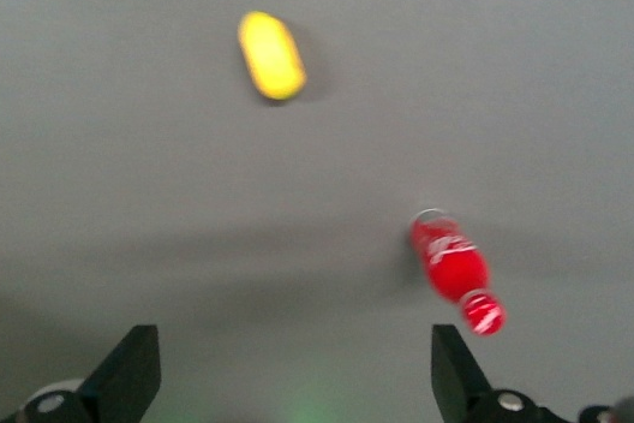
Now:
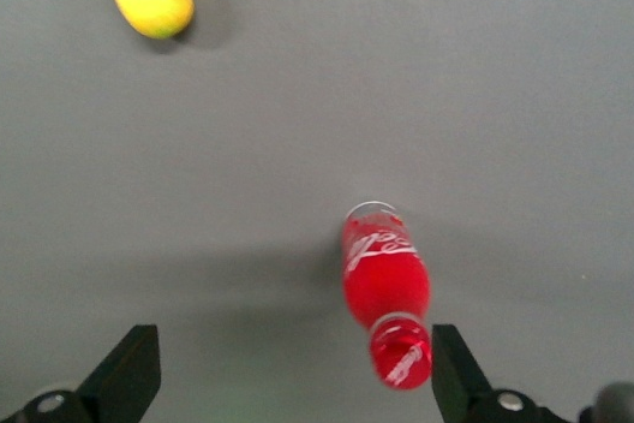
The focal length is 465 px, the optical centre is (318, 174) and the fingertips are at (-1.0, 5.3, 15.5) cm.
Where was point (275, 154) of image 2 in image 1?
[360, 176]
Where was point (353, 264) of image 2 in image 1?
[436, 259]
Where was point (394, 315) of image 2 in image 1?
[475, 292]
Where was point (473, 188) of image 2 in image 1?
[505, 196]
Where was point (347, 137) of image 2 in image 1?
[413, 163]
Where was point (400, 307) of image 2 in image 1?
[475, 286]
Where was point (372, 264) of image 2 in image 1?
[451, 259]
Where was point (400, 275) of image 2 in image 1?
[471, 265]
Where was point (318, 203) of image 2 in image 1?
[391, 211]
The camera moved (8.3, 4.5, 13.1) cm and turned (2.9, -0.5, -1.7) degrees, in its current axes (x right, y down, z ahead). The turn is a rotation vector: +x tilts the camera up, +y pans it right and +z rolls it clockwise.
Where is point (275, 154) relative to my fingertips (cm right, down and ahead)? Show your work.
Same point in image 1: (360, 176)
Lens distortion: small
Corrected for the turn = (360, 176) rotated by (-2.9, 0.5, 1.7) degrees = (364, 201)
Parallax in x = 364 - 275 = 89 px
Pixels from centre = 364 - 318 = 46 px
Depth = (focal length * move right - pixels from centre * move ahead) / parallax = (465 * 8.3 - 46 * 13.1) / 89 = (3859.5 - 602.6) / 89 = 3256.9 / 89 = 36.6 cm
Right of the camera = (x - centre x) * depth / focal length = (275 - 318) * 36.6 / 465 = -3.4 cm
Down from the camera = (y - centre y) * depth / focal length = (154 - 174) * 36.6 / 465 = -1.6 cm
Offset = (right, down, depth) - fingertips = (-3.4, -1.6, 36.6) - (-1.0, 5.3, 15.5) = (-2.4, -6.9, 21.1) cm
Between the fingers? no
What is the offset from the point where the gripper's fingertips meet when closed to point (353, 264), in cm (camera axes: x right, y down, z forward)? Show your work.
Same point in image 1: (436, 259)
Lens distortion: small
Corrected for the turn = (436, 259) rotated by (-2.9, 0.5, 1.7) degrees = (439, 287)
Parallax in x = 439 - 353 = 86 px
Pixels from centre = 439 - 318 = 121 px
Depth = (focal length * move right - pixels from centre * move ahead) / parallax = (465 * 8.3 - 121 * 13.1) / 86 = (3859.5 - 1585.1) / 86 = 2274.4 / 86 = 26.4 cm
Right of the camera = (x - centre x) * depth / focal length = (353 - 318) * 26.4 / 465 = 2.0 cm
Down from the camera = (y - centre y) * depth / focal length = (264 - 174) * 26.4 / 465 = 5.1 cm
Offset = (right, down, depth) - fingertips = (2.0, 5.1, 26.4) - (-1.0, 5.3, 15.5) = (3.0, -0.2, 10.9) cm
Between the fingers? no
